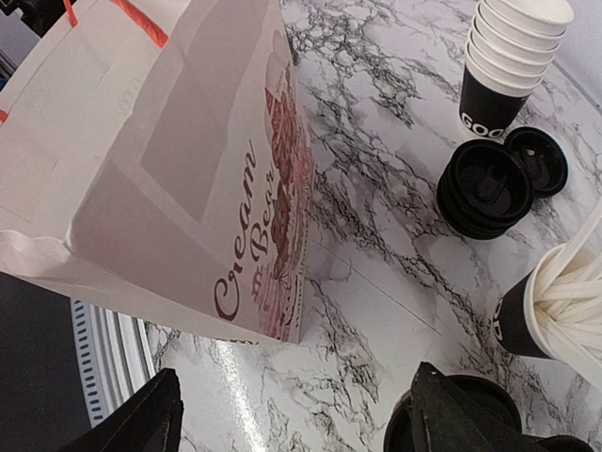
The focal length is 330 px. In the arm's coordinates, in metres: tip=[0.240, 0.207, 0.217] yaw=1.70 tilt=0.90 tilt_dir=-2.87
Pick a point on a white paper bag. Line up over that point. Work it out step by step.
White paper bag: at (157, 167)
Where the gripper would land: (335, 372)
Error right in the image ≈ -0.034 m
Error up in the image ≈ 0.061 m
Image right, in the arm's axes = (cos(yaw), sin(yaw)) = (cos(1.70), sin(1.70)) = (-0.129, 0.992)
Image up, in the arm's axes = (-sin(yaw), cos(yaw)) = (-0.992, -0.129)
Move = error right · image right + error up · image up = -0.034 · (-0.129, 0.992) + 0.061 · (-0.992, -0.129) = (-0.056, -0.042) m
Target = tip + move = (0.240, 0.207) + (-0.056, -0.042) = (0.184, 0.165) m
Length of the move = √((-0.056)² + (-0.042)²) = 0.070 m
Already lined up (within 0.02 m)? 0.070 ≥ 0.02, so no
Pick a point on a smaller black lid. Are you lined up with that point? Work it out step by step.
Smaller black lid: at (542, 157)
Where the gripper would land: (335, 372)
Error right in the image ≈ 0.274 m
Error up in the image ≈ 0.209 m
Image right, in the arm's axes = (cos(yaw), sin(yaw)) = (cos(1.70), sin(1.70)) = (-0.129, 0.992)
Image up, in the arm's axes = (-sin(yaw), cos(yaw)) = (-0.992, -0.129)
Move = error right · image right + error up · image up = 0.274 · (-0.129, 0.992) + 0.209 · (-0.992, -0.129) = (-0.243, 0.245) m
Target = tip + move = (0.240, 0.207) + (-0.243, 0.245) = (-0.003, 0.452) m
Length of the move = √((-0.243)² + 0.245²) = 0.345 m
Lined up (within 0.02 m)? 0.345 ≥ 0.02, so no
